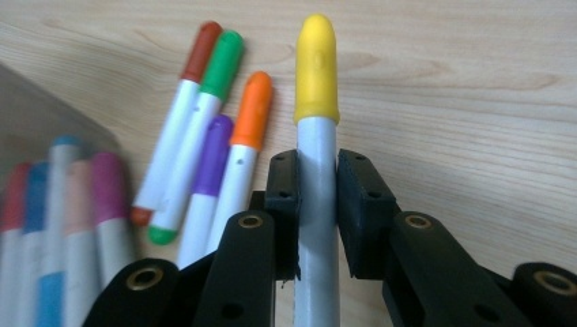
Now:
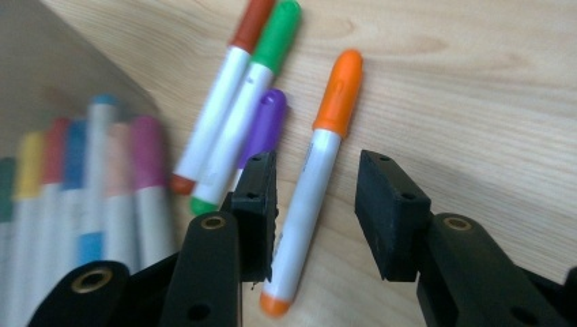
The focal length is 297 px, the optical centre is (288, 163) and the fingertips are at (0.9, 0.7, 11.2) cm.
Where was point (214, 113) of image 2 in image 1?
[169, 143]
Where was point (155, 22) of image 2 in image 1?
[113, 63]
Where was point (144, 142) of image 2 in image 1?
[104, 177]
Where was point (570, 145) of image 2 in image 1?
[493, 138]
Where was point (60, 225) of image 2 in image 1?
[20, 269]
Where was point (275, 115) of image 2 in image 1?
[223, 139]
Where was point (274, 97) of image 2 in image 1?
[221, 122]
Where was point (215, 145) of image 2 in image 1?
[170, 173]
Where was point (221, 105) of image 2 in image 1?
[175, 135]
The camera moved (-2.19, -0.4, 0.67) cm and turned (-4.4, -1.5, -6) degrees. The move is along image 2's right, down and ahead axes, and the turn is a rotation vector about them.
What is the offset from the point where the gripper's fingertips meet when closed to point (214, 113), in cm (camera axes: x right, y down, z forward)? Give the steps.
Match in image 1: (169, 143)
Lens distortion: small
Corrected for the turn = (169, 143) rotated by (4.4, 1.5, 6) degrees = (181, 108)
Disparity in x = 181 − 214 = -33 px
Pixels from centre = 181 − 288 = -107 px
Depth = (focal length × move right − pixels from centre × move ahead) ÷ disparity = (297 × (-2.19) − (-107) × 0.67) ÷ (-33) = (-650.43 − (-71.69)) ÷ (-33) = -578.74 ÷ (-33) = 17.5 cm
Right of the camera = (x − centre x) × depth ÷ focal length = (214 − 288) × 17.5 ÷ 297 = -4.4 cm
Down from the camera = (y − centre y) × depth ÷ focal length = (113 − 163) × 17.5 ÷ 297 = -2.9 cm
From the fingertips = (right, down, depth) − fingertips = (-4.4, -2.9, 17.5) − (0.9, 0.7, 11.2) = (-5.3, -3.6, 6.3) cm
Would closing now pinch that exact spot? no
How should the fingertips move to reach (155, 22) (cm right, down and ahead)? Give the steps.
Match in image 1: (113, 63)
Lens distortion: small, but the point shifts too little to triangulate reliably
Depth ≈ 21.9 cm
Right of the camera = (x − centre x) × depth ÷ focal length = (155 − 288) × 21.9 ÷ 297 = -9.8 cm
Down from the camera = (y − centre y) × depth ÷ focal length = (22 − 163) × 21.9 ÷ 297 = -10.4 cm
From the fingertips = (right, down, depth) − fingertips = (-9.8, -10.4, 21.9) − (0.9, 0.7, 11.2) = (-10.7, -11.1, 10.7) cm
Would closing now pinch that exact spot? no
